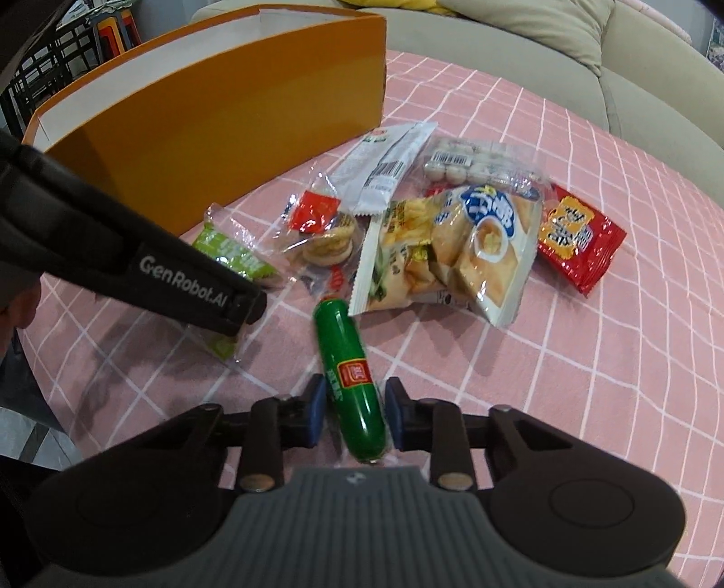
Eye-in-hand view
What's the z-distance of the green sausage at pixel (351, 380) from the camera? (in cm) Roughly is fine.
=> Approximately 14 cm.
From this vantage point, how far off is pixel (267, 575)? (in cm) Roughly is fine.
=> 3 cm, roughly.
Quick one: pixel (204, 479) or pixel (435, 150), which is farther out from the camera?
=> My answer is pixel (435, 150).
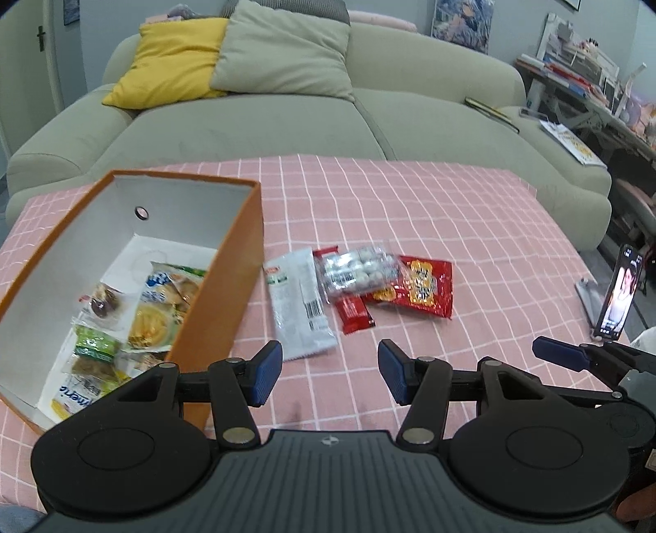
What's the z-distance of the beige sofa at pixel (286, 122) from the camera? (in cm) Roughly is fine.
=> Approximately 67 cm.
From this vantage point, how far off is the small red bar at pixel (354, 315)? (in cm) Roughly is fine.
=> 33 cm, roughly.
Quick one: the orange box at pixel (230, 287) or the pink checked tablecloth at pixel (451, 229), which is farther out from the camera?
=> My answer is the pink checked tablecloth.
